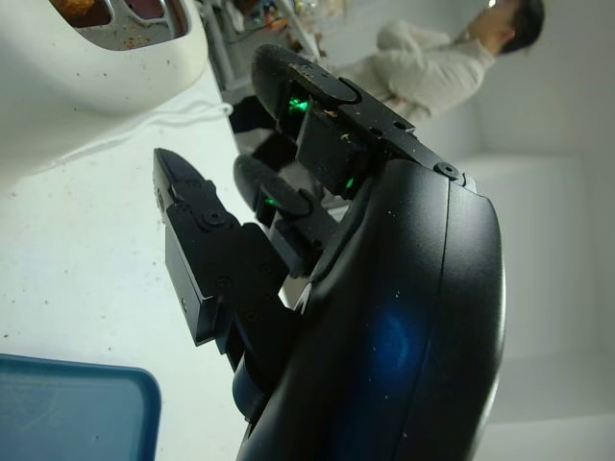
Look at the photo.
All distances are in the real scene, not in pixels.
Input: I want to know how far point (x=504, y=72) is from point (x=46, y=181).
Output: 99.4 inches
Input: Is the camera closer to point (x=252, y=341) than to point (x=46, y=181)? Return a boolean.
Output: True
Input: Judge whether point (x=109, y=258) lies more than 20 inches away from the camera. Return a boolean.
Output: False
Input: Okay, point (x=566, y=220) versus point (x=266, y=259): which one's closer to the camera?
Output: Point (x=266, y=259)
